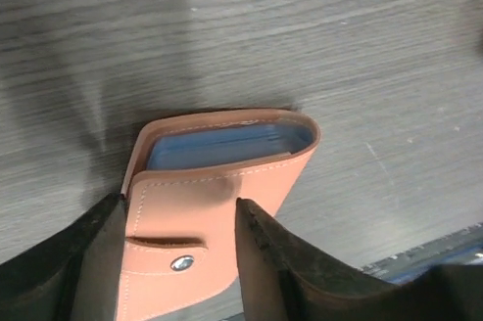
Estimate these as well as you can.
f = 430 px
Q1. Tell me the distance from the viewpoint to the card holder near (180, 261).
A1. I'd say 16.9 cm.

